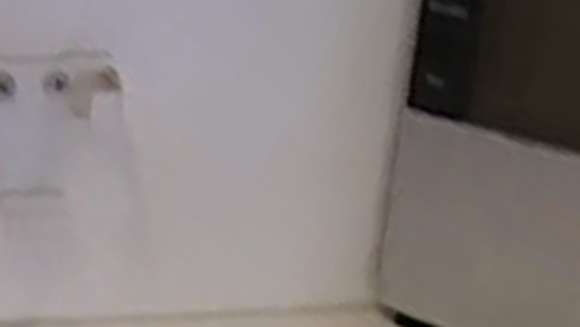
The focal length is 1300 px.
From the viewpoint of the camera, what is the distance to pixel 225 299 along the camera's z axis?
39.1 centimetres

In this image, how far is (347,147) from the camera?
1.276 ft

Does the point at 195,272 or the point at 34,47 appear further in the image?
the point at 195,272

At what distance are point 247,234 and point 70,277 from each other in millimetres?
54

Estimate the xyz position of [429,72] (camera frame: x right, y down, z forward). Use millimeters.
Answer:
(39, -26, 371)

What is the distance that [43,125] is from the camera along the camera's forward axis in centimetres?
35.2

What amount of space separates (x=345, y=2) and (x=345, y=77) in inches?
0.88

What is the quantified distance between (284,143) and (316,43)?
0.102 feet

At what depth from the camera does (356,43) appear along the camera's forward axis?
37.9 centimetres

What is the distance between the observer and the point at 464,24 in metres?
0.366

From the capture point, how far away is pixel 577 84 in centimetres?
35.3

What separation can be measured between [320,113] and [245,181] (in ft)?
0.098

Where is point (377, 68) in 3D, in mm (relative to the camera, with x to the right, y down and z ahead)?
(26, -28, 382)

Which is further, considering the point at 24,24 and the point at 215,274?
the point at 215,274

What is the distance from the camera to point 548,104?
1.175ft

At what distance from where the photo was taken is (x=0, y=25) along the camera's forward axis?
33.8cm

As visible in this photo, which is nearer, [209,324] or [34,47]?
[34,47]

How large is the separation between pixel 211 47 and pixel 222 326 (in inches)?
3.28

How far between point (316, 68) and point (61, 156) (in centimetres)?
7.9

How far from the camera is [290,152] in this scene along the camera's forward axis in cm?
38.6

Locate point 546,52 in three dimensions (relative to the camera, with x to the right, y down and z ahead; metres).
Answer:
(0.069, -0.030, 0.355)
